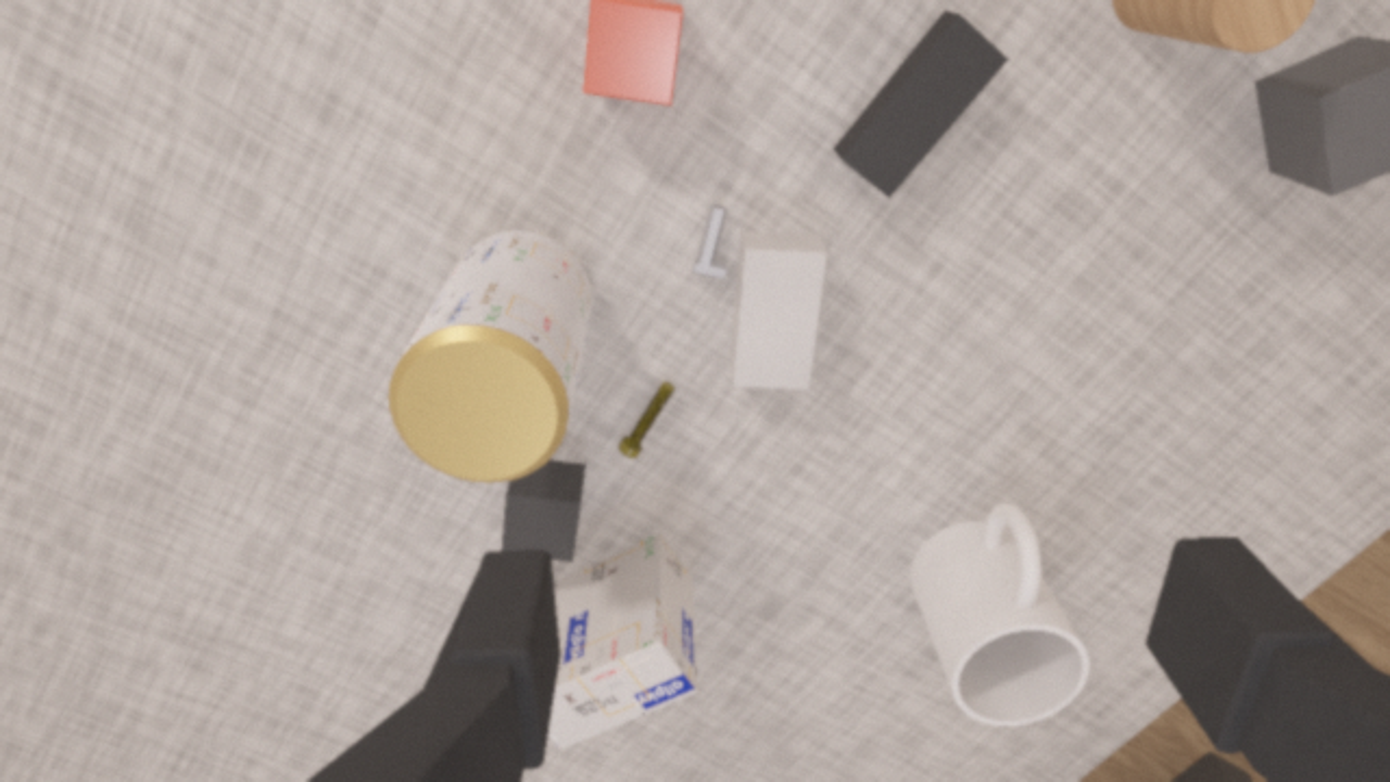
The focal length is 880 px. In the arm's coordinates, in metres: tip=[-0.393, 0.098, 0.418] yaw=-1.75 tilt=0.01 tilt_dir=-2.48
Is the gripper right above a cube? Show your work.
Cube: pixel (633, 51)
Where the gripper would land: (718, 122)
Gap right in the picture ≈ -0.036 m
Gap up in the picture ≈ 0.035 m
Picture right, in the arm's axes = (cos(yaw), sin(yaw)) = (cos(-1.75), sin(-1.75)) = (-0.178, -0.984)
Picture up, in the arm's axes = (-sin(yaw), cos(yaw)) = (0.984, -0.178)
Move = gap right × picture right + gap up × picture up = -0.036 × (-0.178, -0.984) + 0.035 × (0.984, -0.178) = (0.041, 0.029) m
Goal = tip + move = (-0.393, 0.098) + (0.041, 0.029) = (-0.352, 0.127) m
Length of the move = √(0.041² + 0.029²) = 0.050 m
Lined up (within 0.02 m)? 0.050 ≥ 0.02, so no
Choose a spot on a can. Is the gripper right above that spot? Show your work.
Can: pixel (496, 361)
Where the gripper would land: (718, 122)
Gap right in the picture ≈ -0.086 m
Gap up in the picture ≈ -0.058 m
Picture right, in the arm's axes = (cos(yaw), sin(yaw)) = (cos(-1.75), sin(-1.75)) = (-0.178, -0.984)
Picture up, in the arm's axes = (-sin(yaw), cos(yaw)) = (0.984, -0.178)
Move = gap right × picture right + gap up × picture up = -0.086 × (-0.178, -0.984) + (-0.058) × (0.984, -0.178) = (-0.042, 0.095) m
Goal = tip + move = (-0.393, 0.098) + (-0.042, 0.095) = (-0.435, 0.193) m
Length of the move = √((-0.042)² + 0.095²) = 0.104 m
Lined up (within 0.02 m)? 0.104 ≥ 0.02, so no
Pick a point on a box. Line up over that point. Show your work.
Box: pixel (624, 639)
Where the gripper would land: (718, 122)
Gap right in the picture ≈ -0.050 m
Gap up in the picture ≈ -0.234 m
Picture right, in the arm's axes = (cos(yaw), sin(yaw)) = (cos(-1.75), sin(-1.75)) = (-0.178, -0.984)
Picture up, in the arm's axes = (-sin(yaw), cos(yaw)) = (0.984, -0.178)
Move = gap right × picture right + gap up × picture up = -0.050 × (-0.178, -0.984) + (-0.234) × (0.984, -0.178) = (-0.221, 0.091) m
Goal = tip + move = (-0.393, 0.098) + (-0.221, 0.091) = (-0.614, 0.189) m
Length of the move = √((-0.221)² + 0.091²) = 0.239 m
Lined up before the move (within 0.02 m)? 0.239 ≥ 0.02, so no
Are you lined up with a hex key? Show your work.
Hex key: pixel (711, 244)
Where the gripper would land: (718, 122)
Gap right in the picture ≈ -0.004 m
Gap up in the picture ≈ -0.053 m
Picture right, in the arm's axes = (cos(yaw), sin(yaw)) = (cos(-1.75), sin(-1.75)) = (-0.178, -0.984)
Picture up, in the arm's axes = (-sin(yaw), cos(yaw)) = (0.984, -0.178)
Move = gap right × picture right + gap up × picture up = -0.004 × (-0.178, -0.984) + (-0.053) × (0.984, -0.178) = (-0.051, 0.013) m
Goal = tip + move = (-0.393, 0.098) + (-0.051, 0.013) = (-0.444, 0.111) m
Length of the move = √((-0.051)² + 0.013²) = 0.053 m
Lined up (within 0.02 m)? 0.053 ≥ 0.02, so no
